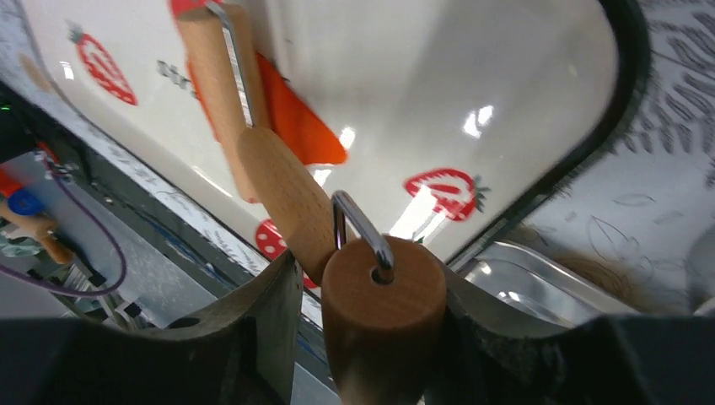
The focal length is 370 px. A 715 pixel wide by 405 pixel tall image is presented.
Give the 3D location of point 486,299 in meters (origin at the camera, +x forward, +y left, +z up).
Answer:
(0.088, -0.030, -0.023)

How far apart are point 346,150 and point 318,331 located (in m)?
0.225

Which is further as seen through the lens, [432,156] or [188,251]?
[188,251]

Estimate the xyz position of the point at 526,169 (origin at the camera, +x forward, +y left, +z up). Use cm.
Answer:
(15.8, -7.2, 1.6)

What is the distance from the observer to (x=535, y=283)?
19.3 centimetres

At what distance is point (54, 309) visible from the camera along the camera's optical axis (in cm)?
187.1

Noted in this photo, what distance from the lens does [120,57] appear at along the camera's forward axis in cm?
26.3

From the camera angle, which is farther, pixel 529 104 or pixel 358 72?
pixel 358 72

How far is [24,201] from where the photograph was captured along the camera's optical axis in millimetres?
666

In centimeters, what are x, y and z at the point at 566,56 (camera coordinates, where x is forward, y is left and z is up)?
(12.7, -7.2, 5.3)

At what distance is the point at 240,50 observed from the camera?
0.591ft

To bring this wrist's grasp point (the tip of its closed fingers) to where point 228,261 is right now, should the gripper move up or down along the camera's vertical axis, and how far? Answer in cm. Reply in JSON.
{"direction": "down", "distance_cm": 4.0}

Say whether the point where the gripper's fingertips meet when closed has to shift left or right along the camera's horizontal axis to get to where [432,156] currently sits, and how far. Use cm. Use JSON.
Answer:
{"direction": "right", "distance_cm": 3.5}

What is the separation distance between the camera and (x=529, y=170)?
158 mm

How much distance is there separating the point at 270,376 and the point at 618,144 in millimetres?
143

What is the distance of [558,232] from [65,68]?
15.95 inches

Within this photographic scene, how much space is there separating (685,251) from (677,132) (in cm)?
5.4

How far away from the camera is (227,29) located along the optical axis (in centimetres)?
17.2

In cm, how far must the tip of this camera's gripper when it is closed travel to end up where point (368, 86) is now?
7.9

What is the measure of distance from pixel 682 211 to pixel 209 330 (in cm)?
16.8

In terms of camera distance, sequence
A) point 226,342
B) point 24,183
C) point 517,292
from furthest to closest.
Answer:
point 24,183 > point 517,292 > point 226,342

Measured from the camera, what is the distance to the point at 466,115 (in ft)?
0.513

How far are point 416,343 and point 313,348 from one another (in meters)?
0.340

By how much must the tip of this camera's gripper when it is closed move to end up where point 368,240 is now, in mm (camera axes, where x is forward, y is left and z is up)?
(-50, -3, 9)

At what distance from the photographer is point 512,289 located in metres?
0.205

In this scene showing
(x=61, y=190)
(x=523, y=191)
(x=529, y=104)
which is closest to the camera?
(x=529, y=104)
